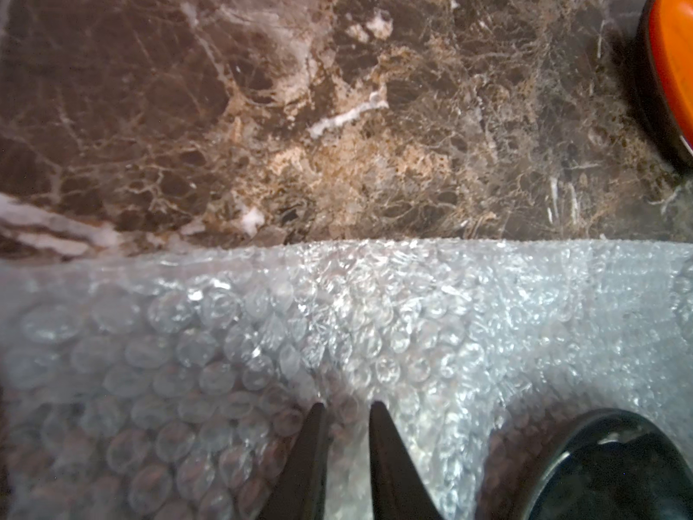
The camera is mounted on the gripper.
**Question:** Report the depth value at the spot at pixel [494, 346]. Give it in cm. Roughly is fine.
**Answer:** The spot at pixel [494, 346] sits about 13 cm away.

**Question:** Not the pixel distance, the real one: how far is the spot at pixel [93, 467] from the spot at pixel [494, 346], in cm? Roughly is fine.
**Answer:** My estimate is 14 cm.

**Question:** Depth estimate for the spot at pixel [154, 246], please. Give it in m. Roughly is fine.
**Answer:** I'd estimate 0.09 m.

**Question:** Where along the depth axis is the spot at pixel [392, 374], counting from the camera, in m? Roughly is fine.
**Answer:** It's about 0.11 m away.

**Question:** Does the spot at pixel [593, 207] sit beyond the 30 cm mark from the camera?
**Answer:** No

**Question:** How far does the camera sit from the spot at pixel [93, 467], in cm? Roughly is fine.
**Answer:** The spot at pixel [93, 467] sits about 8 cm away.

